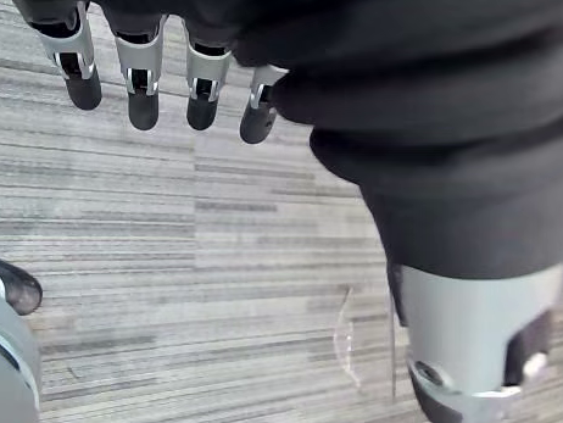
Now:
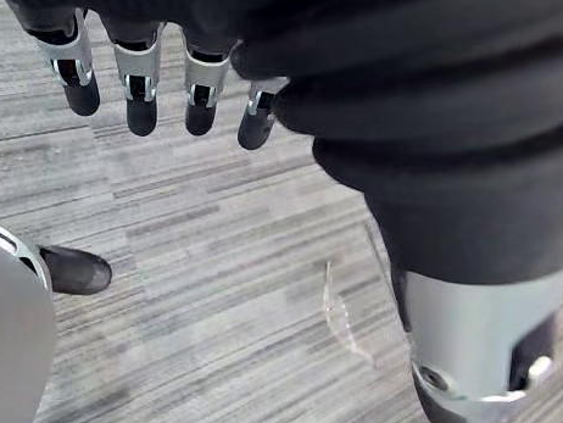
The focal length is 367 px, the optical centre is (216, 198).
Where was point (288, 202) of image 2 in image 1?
[334, 224]
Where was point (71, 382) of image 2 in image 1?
[114, 314]
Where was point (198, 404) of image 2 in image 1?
[208, 370]
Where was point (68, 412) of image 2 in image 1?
[104, 339]
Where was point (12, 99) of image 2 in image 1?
hidden
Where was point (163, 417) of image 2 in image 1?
[177, 371]
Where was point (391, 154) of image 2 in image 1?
on the gripper
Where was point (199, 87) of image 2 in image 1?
on the gripper
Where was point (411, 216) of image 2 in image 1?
on the gripper
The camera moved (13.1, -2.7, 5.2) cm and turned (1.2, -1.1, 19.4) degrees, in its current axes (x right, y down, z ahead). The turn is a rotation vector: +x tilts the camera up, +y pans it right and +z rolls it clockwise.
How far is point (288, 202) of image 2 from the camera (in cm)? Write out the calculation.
Match in image 1: (334, 224)
Lens distortion: small
Corrected for the turn = (334, 224) rotated by (-1.2, 1.1, -19.4) degrees = (345, 190)
Parallax in x = 345 - 288 = 57 px
Pixels from centre = 345 - 216 = 129 px
Depth = (focal length · move right - pixels from centre · move ahead) / parallax = (367 · 13.1 - 129 · 5.2) / 57 = (4807.7 - 670.8) / 57 = 4136.9 / 57 = 72.6 cm
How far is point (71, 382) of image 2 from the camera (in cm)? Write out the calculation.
Match in image 1: (114, 314)
Lens distortion: small
Corrected for the turn = (114, 314) rotated by (-1.2, 1.1, -19.4) degrees = (166, 348)
Parallax in x = 166 - 71 = 95 px
Pixels from centre = 166 - 216 = -50 px
Depth = (focal length · move right - pixels from centre · move ahead) / parallax = (367 · 13.1 - (-50) · 5.2) / 95 = (4807.7 - (-260)) / 95 = 5067.7 / 95 = 53.3 cm
